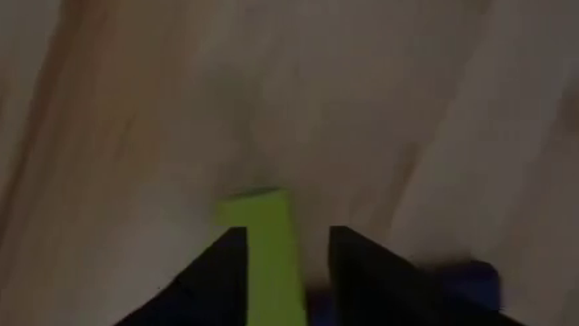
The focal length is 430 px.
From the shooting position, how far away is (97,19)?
13.6cm

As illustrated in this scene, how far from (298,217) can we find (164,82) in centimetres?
6.9

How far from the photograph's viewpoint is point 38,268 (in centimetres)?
14.3

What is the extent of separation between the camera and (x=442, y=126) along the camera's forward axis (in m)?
0.171

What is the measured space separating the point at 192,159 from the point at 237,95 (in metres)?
0.028

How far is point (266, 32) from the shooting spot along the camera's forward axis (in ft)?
0.491

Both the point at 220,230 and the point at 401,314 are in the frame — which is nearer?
the point at 401,314

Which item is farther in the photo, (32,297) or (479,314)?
(32,297)

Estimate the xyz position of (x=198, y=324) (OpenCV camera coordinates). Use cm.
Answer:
(-1.3, 2.3, 5.9)

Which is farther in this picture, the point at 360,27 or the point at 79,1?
the point at 360,27

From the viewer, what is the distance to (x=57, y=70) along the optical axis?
135 mm

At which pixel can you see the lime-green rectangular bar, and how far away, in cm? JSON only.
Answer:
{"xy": [266, 285], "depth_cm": 14.9}

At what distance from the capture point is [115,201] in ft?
0.479

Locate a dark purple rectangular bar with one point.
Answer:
(467, 285)

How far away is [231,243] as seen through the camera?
0.093 meters

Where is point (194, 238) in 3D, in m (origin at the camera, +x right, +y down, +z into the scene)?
(-0.035, 0.028, 0.155)

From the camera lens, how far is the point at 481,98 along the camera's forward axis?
0.568 ft

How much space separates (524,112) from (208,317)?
163 millimetres
